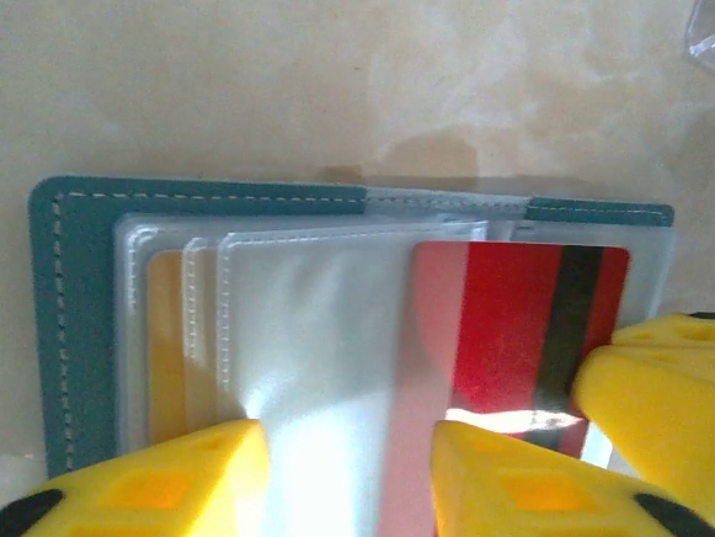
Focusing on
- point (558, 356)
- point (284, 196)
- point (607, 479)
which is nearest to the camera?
point (607, 479)

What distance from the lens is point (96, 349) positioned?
81 mm

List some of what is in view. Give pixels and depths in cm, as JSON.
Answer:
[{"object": "gold-tan card", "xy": [167, 336], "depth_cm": 8.0}]

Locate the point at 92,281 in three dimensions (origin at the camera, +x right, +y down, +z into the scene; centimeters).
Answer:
(-4.4, 0.2, 7.8)

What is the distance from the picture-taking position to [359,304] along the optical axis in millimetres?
97

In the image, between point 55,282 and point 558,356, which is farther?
point 558,356

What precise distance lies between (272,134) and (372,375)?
0.173 feet

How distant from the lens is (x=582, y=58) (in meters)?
0.120

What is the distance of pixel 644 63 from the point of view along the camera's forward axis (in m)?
0.131

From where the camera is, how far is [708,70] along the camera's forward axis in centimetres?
14.3

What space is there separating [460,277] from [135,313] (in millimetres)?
64

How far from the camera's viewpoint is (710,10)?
135 millimetres

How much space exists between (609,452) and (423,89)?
0.405ft

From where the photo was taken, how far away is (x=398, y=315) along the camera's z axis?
102 mm

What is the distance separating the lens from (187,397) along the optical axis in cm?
8.4

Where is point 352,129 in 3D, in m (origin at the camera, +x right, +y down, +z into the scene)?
(-0.001, -0.028, 0.097)

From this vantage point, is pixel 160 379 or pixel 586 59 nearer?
pixel 160 379

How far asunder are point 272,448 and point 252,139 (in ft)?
0.197
